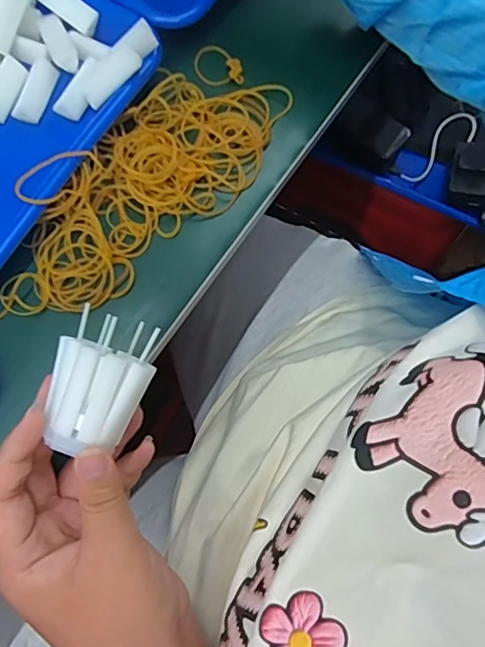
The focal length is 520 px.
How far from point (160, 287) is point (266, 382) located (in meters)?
0.116

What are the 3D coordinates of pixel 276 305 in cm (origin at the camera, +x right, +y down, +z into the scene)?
(3.3, -1.8, 52.4)

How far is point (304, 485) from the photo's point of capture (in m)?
0.281

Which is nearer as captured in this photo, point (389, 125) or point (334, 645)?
point (334, 645)

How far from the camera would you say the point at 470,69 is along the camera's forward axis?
0.358 m

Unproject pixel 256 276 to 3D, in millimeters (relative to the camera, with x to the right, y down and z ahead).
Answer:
(14, -51, 566)

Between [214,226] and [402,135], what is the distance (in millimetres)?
398

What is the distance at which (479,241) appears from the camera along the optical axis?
0.721 m

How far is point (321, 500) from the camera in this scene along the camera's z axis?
227 mm

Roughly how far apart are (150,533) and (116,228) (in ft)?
0.816

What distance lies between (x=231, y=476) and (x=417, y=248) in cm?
52.2

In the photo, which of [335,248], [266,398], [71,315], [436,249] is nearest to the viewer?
[71,315]

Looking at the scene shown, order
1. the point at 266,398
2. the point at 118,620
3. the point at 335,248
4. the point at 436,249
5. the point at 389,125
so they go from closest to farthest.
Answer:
the point at 118,620, the point at 266,398, the point at 335,248, the point at 389,125, the point at 436,249

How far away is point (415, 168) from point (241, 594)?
61.2cm

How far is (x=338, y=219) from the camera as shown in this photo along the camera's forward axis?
2.579 feet

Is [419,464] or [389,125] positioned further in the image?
[389,125]

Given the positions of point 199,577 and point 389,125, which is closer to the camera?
point 199,577

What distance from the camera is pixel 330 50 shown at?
426mm

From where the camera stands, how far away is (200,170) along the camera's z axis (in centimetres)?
36.4

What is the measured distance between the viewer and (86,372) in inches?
9.77

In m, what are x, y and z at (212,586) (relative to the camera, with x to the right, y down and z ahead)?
(-0.020, 0.172, 0.335)

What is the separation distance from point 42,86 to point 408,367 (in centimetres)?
31.0

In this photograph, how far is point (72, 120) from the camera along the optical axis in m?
0.365
